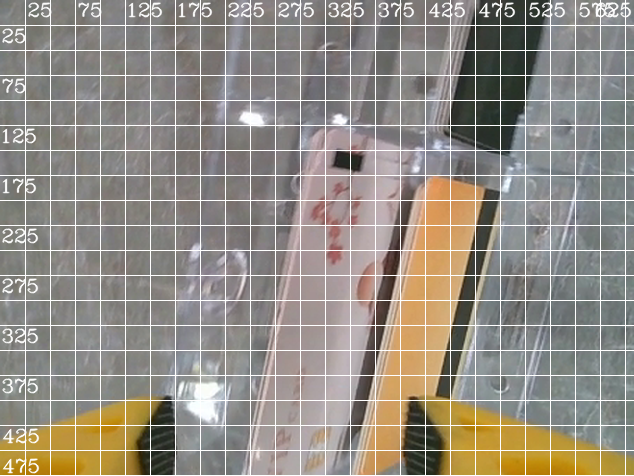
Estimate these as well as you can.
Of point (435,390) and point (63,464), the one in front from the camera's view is point (63,464).
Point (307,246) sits 5 inches from the camera.
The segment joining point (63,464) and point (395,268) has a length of 4 inches.
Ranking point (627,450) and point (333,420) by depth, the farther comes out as point (627,450).
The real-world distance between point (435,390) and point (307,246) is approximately 3 inches.
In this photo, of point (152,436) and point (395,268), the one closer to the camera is point (152,436).
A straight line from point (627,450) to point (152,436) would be 8 inches long.
